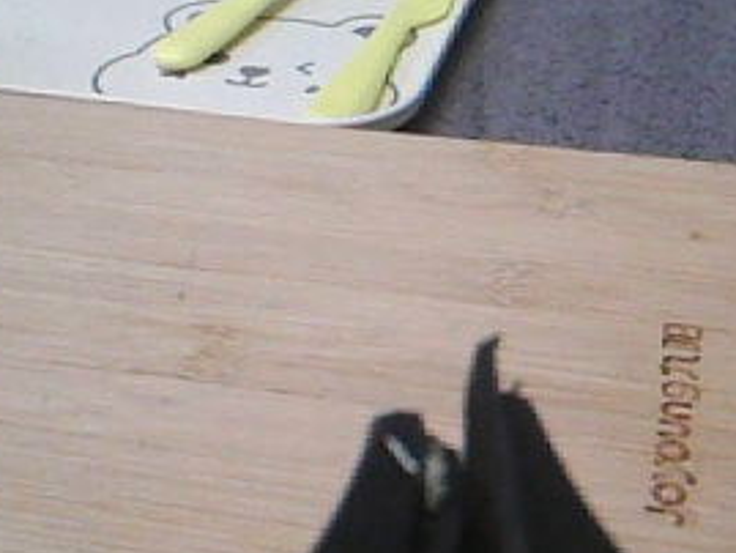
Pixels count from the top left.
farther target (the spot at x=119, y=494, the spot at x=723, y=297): The spot at x=723, y=297
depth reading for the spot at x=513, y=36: 20.9 inches
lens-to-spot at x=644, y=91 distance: 19.3 inches
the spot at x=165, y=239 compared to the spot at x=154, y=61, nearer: The spot at x=165, y=239
